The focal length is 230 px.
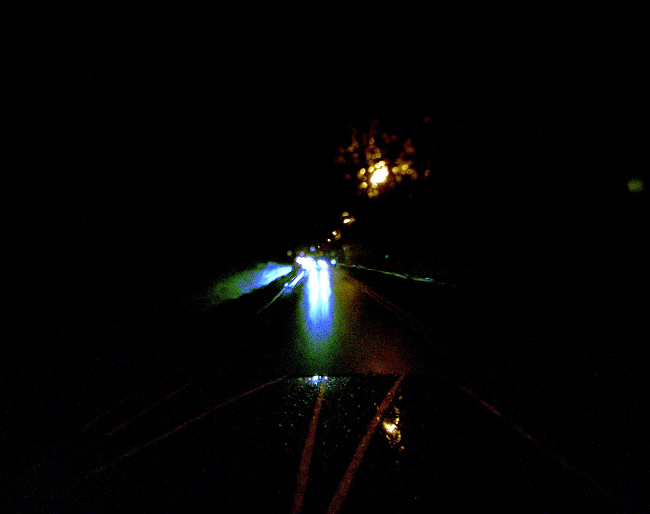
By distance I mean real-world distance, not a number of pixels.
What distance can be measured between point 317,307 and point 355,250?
35.2m

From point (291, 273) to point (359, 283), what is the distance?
9.82 metres

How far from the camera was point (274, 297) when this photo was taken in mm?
9001

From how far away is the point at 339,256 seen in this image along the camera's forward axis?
7483 cm

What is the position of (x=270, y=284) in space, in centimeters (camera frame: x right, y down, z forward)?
(-318, 146, 1310)

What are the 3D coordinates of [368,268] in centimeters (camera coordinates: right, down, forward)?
(495, 108, 2681)

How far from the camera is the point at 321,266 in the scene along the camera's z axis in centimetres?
3082

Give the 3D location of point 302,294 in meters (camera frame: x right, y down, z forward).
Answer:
(-1.10, 1.60, 10.38)

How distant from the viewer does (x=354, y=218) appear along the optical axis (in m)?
19.3

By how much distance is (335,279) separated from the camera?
16145 mm

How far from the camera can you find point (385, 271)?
2065cm

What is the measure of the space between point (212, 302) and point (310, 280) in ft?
35.1

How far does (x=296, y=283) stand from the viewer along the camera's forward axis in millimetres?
15668

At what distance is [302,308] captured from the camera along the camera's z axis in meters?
7.78

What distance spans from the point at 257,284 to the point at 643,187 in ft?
39.5

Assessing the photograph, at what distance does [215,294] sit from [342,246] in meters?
61.3

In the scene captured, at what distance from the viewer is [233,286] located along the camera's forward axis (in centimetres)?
796
